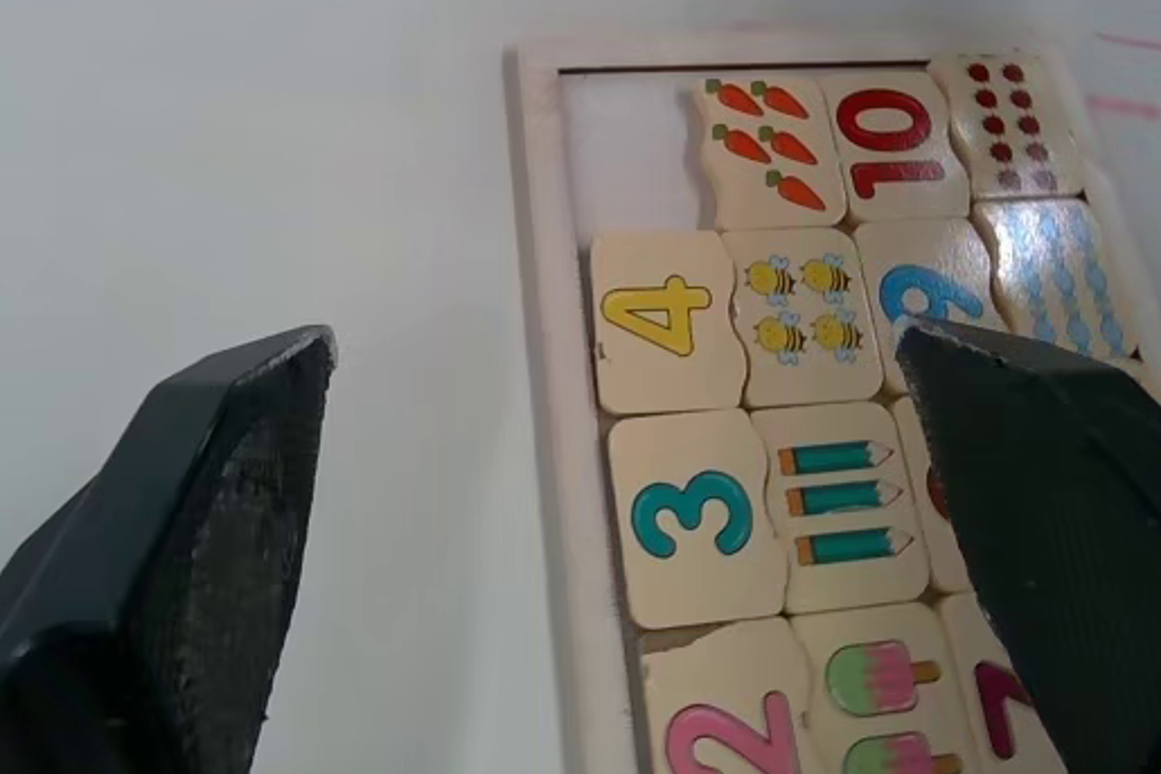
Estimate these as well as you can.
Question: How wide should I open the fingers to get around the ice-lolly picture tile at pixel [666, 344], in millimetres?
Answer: I'd put it at 26 mm.

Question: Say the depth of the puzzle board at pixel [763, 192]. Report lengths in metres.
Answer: That's 0.183 m.

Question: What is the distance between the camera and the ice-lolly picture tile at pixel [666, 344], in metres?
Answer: Roughly 0.170 m from the viewpoint.

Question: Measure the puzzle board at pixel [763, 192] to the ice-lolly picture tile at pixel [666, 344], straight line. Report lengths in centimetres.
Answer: 3.9 cm

